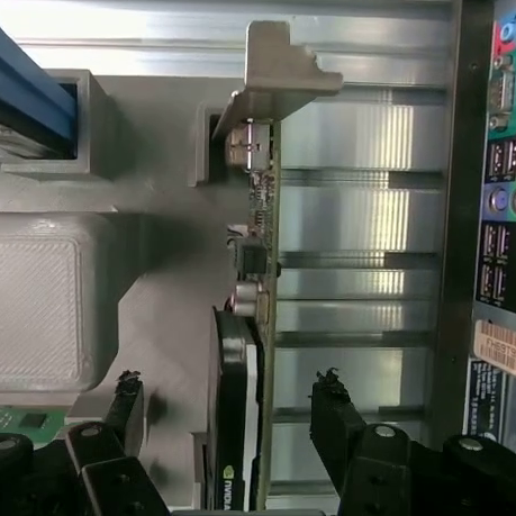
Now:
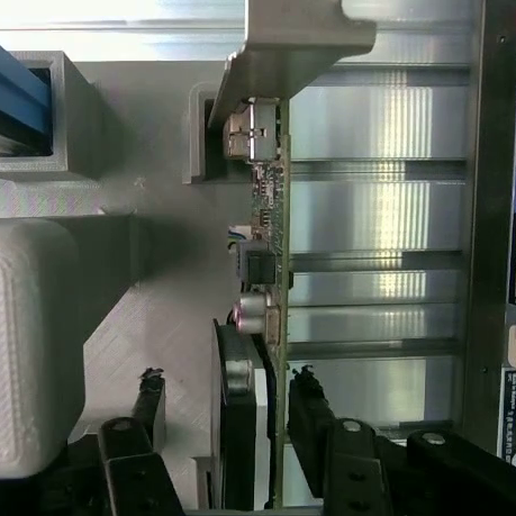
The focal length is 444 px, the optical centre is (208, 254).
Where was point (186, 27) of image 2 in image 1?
[194, 46]
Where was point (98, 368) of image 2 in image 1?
hidden
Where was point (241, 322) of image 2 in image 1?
[236, 306]
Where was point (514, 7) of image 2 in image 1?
[484, 39]
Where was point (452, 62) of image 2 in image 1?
[431, 84]
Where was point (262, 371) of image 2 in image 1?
[253, 347]
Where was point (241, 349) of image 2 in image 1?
[236, 328]
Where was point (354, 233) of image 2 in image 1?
[340, 234]
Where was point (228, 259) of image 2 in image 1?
[227, 253]
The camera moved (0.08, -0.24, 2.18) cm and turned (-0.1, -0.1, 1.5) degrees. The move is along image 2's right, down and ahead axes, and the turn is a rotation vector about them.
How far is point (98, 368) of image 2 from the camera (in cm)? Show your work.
In image 1: hidden, so can't triangulate
Depth ≈ 19.1 cm
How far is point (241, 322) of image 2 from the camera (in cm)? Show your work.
In image 1: (236, 306)
Lens distortion: small
Without the rotation = (236, 306) rotated by (0.1, 0.1, -1.5) degrees = (238, 304)
Disparity in y = 304 - 322 = -18 px
Pixels from centre = 304 - 254 = 50 px
Depth = (focal length * move down - pixels from centre * move ahead) / disparity = (444 * (-0.24) - 50 * 2.18) / (-18) = (-106.56 - 109) / (-18) = -215.56 / (-18) = 12.0 cm
